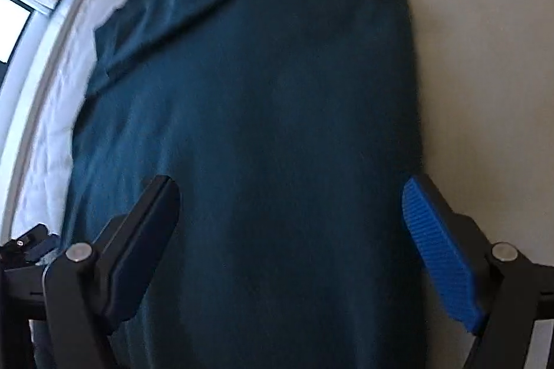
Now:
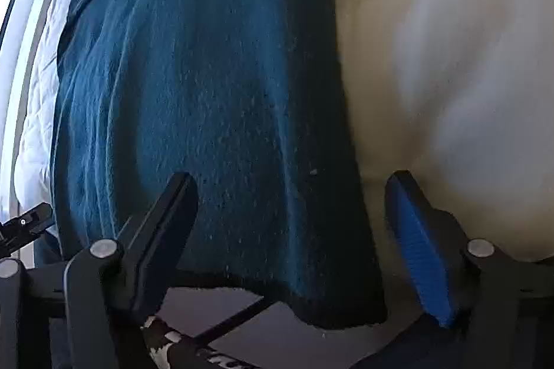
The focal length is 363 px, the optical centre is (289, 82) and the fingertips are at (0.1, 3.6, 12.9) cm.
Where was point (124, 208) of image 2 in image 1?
[165, 364]
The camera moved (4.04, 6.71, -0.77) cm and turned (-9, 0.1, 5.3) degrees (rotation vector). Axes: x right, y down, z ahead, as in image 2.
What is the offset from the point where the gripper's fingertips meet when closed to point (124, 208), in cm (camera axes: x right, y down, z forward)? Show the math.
Match in image 1: (165, 364)
Lens distortion: too large to triangulate
Depth by eye ≈ 20.8 cm
Right of the camera ≈ -10.7 cm
Down from the camera ≈ 8.2 cm
From the fingertips = (right, down, depth) - fingertips = (-10.7, 8.2, 20.8) - (0.1, 3.6, 12.9) = (-10.8, 4.6, 7.9) cm
Between the fingers? no
